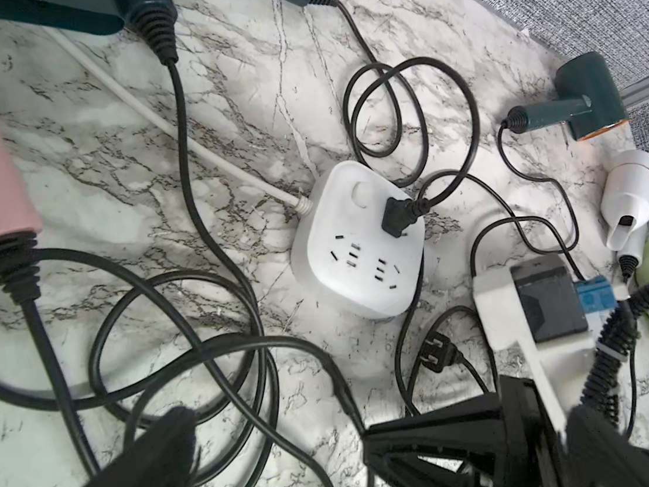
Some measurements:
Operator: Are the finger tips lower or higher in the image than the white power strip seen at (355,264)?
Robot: lower
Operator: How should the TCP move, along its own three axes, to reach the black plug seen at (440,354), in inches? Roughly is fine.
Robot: 2 to the right, 6 down and 6 forward
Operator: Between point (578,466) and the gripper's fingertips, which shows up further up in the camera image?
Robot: the gripper's fingertips
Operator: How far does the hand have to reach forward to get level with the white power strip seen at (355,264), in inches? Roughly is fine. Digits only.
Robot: 6
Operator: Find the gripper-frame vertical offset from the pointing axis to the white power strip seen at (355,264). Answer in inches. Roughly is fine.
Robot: 3 down
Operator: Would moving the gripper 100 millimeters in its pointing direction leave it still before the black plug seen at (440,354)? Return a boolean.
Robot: true
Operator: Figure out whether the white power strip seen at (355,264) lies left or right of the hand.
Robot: left
